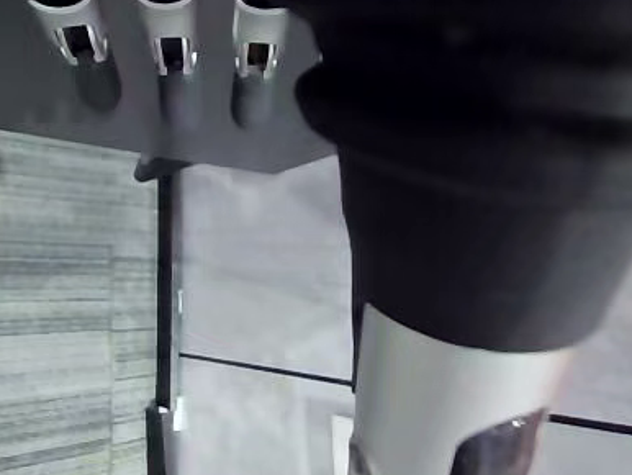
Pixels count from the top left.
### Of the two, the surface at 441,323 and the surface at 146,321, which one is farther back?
the surface at 146,321

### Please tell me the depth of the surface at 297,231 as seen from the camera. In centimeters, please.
approximately 57.1 cm

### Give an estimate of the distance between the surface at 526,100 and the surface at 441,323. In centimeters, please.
approximately 3.0 cm

